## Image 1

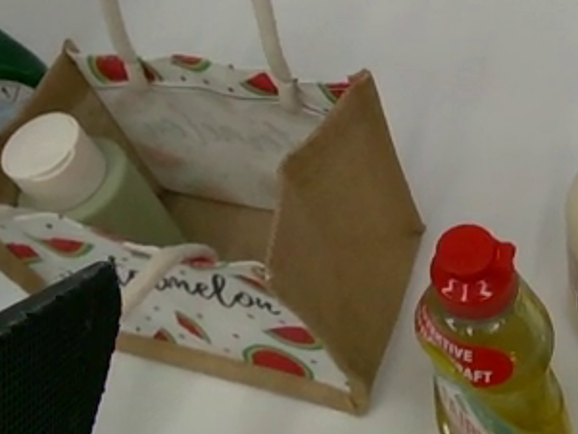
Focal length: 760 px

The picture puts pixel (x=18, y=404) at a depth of 110 millimetres.
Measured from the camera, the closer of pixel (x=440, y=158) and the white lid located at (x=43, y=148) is the white lid located at (x=43, y=148).
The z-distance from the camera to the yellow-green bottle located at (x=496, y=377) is 276 millimetres.
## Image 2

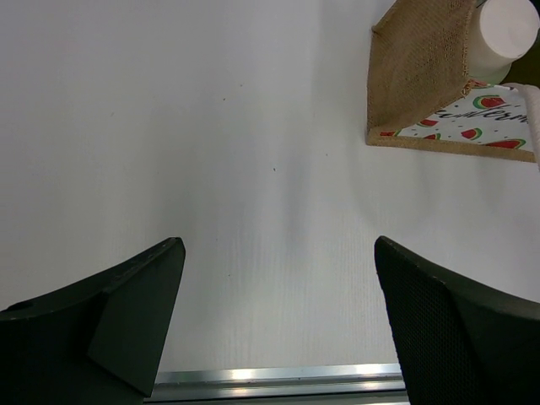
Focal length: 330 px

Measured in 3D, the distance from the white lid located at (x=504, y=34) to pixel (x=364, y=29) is 184 millimetres.
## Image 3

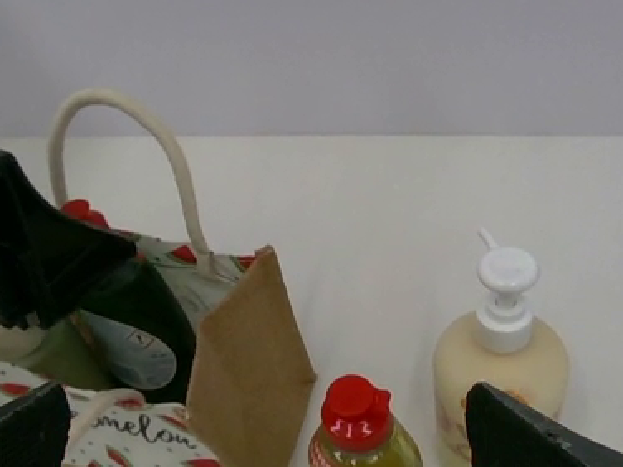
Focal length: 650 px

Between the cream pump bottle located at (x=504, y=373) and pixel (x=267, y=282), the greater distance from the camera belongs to pixel (x=267, y=282).
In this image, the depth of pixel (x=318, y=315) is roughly 573 millimetres.
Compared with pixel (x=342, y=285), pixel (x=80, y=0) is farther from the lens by 131 millimetres.
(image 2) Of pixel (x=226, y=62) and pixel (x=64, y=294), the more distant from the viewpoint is pixel (x=226, y=62).
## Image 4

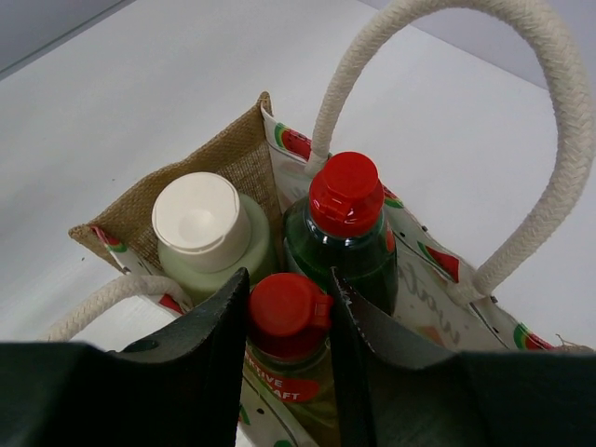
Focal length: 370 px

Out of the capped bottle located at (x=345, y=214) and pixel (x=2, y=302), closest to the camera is the capped bottle located at (x=345, y=214).
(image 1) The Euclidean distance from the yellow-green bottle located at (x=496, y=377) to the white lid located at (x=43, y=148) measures 282 millimetres.
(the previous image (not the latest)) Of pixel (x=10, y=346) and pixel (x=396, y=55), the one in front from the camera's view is pixel (x=10, y=346).
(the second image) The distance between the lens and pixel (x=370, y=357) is 357 millimetres.
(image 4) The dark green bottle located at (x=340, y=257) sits 162 millimetres from the camera.
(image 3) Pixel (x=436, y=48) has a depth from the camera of 671 millimetres.
